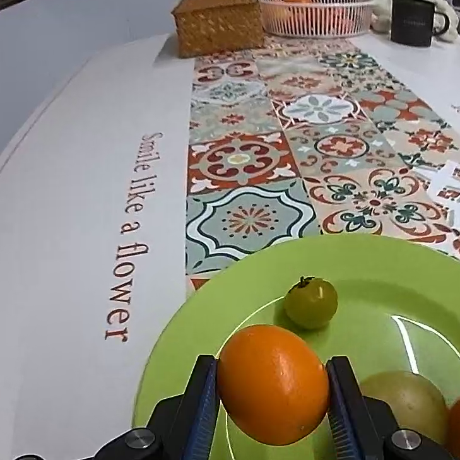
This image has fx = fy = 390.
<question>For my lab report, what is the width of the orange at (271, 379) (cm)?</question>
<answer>Roughly 2.9 centimeters.</answer>
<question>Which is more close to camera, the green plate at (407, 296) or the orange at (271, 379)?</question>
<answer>The orange.</answer>
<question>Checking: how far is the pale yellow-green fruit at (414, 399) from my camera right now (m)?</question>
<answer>Roughly 0.141 meters.</answer>
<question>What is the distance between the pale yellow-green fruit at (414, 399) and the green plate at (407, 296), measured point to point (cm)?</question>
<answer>Roughly 8.9 centimeters.</answer>
